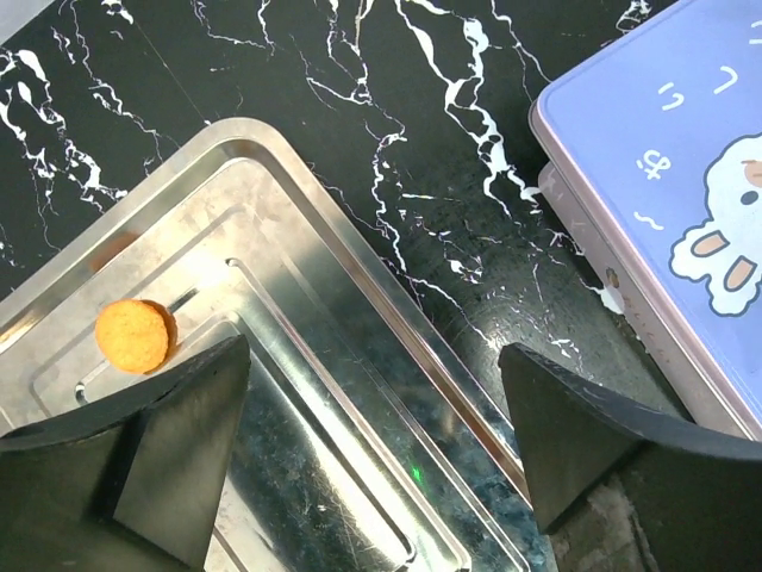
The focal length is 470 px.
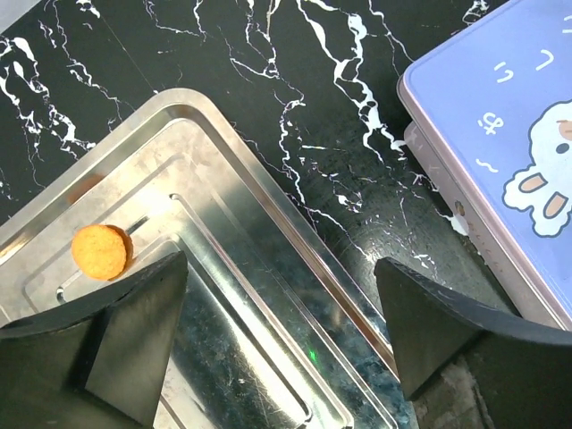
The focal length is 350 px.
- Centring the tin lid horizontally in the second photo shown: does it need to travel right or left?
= left
